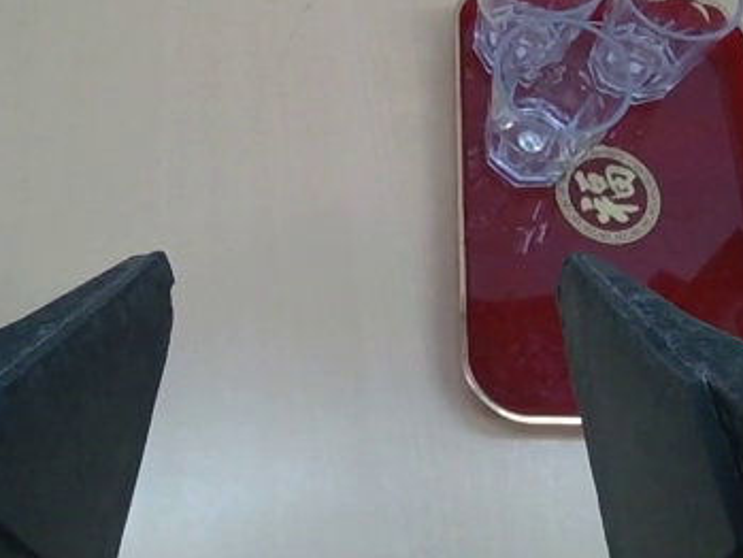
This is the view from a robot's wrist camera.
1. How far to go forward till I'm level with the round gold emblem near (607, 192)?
18.1 centimetres
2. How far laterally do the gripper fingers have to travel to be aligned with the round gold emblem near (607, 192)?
11.4 centimetres to the right
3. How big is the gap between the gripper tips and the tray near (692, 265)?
30.6 centimetres
